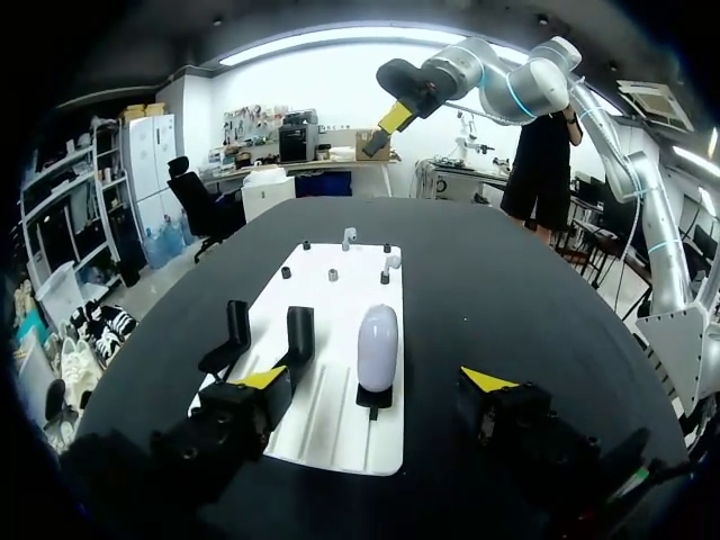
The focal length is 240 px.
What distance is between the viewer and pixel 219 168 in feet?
8.046

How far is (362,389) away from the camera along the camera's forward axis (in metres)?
0.130

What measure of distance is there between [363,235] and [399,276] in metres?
0.151

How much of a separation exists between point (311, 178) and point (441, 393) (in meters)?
2.808

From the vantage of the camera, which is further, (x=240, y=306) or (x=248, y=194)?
(x=248, y=194)

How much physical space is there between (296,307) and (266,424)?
0.105m

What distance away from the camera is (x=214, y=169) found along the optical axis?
94.10 inches

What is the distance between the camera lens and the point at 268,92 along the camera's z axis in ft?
7.296

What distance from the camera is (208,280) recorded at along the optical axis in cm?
28.6

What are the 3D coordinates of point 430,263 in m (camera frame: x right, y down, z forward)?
(0.076, -0.028, 0.330)

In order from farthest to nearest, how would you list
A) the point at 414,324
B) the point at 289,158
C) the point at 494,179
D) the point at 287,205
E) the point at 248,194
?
1. the point at 289,158
2. the point at 494,179
3. the point at 248,194
4. the point at 287,205
5. the point at 414,324

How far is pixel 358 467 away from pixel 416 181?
10.016 feet

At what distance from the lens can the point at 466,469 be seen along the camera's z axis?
10.9 centimetres

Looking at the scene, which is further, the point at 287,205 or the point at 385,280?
the point at 287,205

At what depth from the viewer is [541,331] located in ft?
0.702

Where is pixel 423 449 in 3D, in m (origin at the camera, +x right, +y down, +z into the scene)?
(0.030, 0.108, 0.125)

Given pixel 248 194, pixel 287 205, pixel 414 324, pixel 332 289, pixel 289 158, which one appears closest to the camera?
pixel 414 324

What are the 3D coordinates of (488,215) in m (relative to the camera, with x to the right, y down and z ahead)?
(0.306, -0.186, 0.580)

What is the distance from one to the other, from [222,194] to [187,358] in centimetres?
373.1

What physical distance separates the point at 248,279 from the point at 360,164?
2261 mm

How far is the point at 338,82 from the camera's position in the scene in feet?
7.165

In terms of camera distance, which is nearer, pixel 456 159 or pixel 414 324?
pixel 414 324

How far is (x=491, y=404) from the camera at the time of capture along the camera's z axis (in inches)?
2.88
